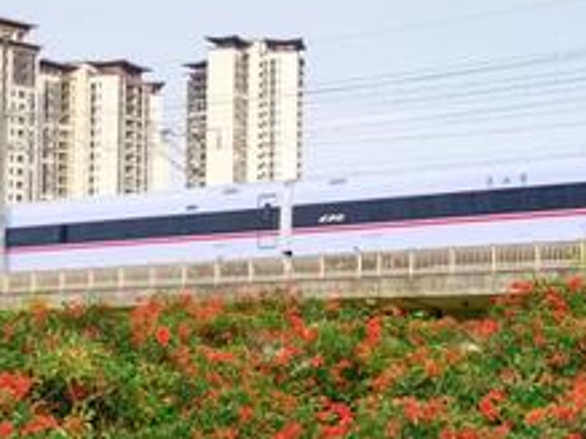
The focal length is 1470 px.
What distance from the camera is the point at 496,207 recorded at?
32.6 meters

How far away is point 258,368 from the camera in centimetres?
1371

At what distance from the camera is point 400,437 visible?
32.3ft

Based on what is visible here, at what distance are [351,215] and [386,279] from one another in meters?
7.03

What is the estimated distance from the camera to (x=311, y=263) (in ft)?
103

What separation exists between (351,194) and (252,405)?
2385cm

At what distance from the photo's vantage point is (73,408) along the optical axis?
1225 centimetres

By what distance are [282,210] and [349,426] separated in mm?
26453

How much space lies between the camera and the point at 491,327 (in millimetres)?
13588

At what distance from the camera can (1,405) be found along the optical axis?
10.2 metres

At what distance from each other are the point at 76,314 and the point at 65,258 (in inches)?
1068

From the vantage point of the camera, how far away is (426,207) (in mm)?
33995

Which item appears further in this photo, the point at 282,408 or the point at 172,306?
the point at 172,306

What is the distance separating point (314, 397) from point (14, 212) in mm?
31667

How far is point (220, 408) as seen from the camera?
39.1 ft

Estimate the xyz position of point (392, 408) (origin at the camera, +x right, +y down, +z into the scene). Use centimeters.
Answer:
(70, 133, 1026)

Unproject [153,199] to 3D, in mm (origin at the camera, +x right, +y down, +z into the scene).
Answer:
(-3793, -539, 40739)

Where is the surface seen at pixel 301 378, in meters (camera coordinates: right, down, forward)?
(0.08, 1.52, 13.98)

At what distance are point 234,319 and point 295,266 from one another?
54.8 feet
